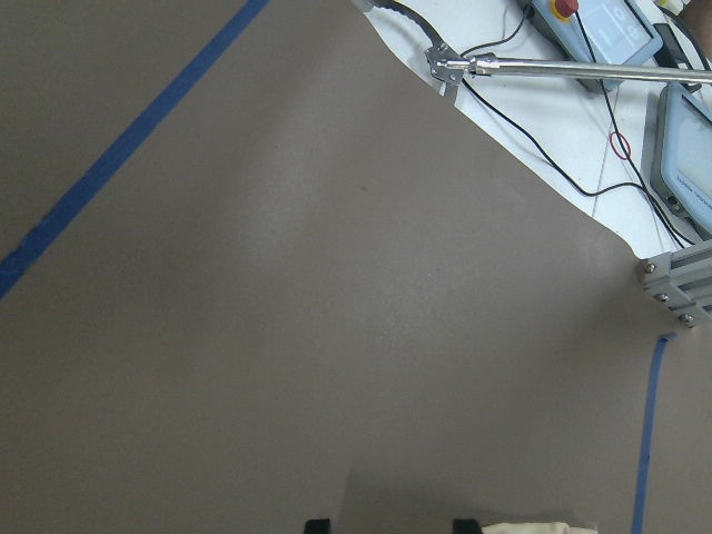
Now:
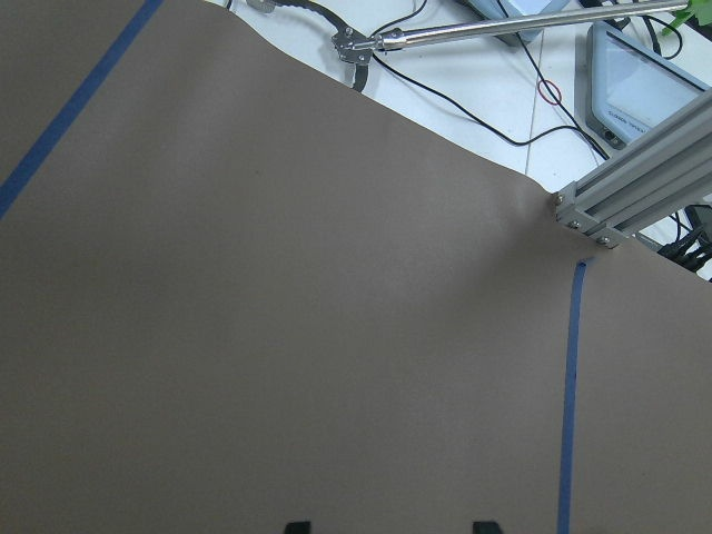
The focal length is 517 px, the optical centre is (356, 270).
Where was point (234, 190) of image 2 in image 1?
[336, 201]
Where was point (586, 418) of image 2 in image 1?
[655, 509]
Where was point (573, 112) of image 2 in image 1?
[640, 171]
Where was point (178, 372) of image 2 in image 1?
[260, 401]
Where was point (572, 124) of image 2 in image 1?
[638, 182]
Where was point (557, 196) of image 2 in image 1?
[648, 264]
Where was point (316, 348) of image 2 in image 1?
[403, 394]
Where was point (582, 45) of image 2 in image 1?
[654, 102]
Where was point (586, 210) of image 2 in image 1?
[680, 286]
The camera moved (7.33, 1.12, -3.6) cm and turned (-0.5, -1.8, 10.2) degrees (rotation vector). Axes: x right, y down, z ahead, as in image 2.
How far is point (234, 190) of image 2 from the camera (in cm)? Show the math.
Same point in image 1: (336, 201)
Lens distortion: small
Corrected for the turn = (336, 201) rotated by (0.5, 1.8, -10.2) degrees = (340, 200)
Shift in x = 340 - 234 = 106 px
Pixels from centre = 340 - 356 = -16 px
Depth = (focal length * move right - pixels from centre * move ahead) / shift = (517 * 7.33 - (-16) * (-3.6)) / 106 = (3789.61 - 57.6) / 106 = 3732.01 / 106 = 35.2 cm
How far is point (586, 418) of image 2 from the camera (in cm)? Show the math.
Same point in image 1: (655, 509)
Lens distortion: small
Corrected for the turn = (655, 509) rotated by (0.5, 1.8, -10.2) degrees = (714, 449)
Shift in x = 714 - 586 = 128 px
Pixels from centre = 714 - 356 = 358 px
Depth = (focal length * move right - pixels from centre * move ahead) / shift = (517 * 7.33 - 358 * (-3.6)) / 128 = (3789.61 - (-1288.8)) / 128 = 5078.41 / 128 = 39.7 cm
